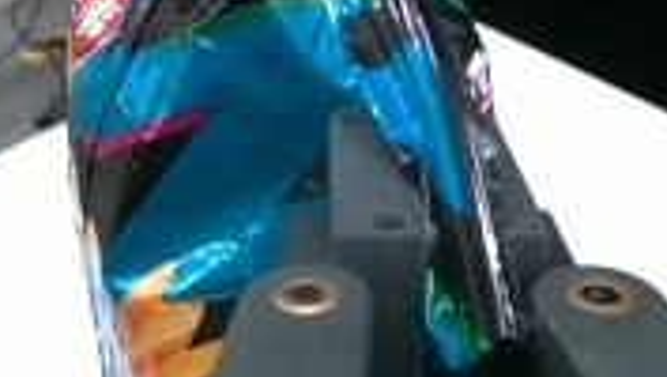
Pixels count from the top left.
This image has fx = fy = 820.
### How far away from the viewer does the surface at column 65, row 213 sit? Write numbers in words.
Forty-five centimetres

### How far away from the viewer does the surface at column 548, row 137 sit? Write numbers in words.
Fifty-seven centimetres

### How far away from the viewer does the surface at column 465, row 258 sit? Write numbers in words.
Nine centimetres

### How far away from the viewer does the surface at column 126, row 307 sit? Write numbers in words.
Thirteen centimetres

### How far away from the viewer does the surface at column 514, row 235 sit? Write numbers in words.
Nine centimetres

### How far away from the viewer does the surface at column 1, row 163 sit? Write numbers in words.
Forty-seven centimetres

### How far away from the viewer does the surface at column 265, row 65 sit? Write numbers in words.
Eleven centimetres

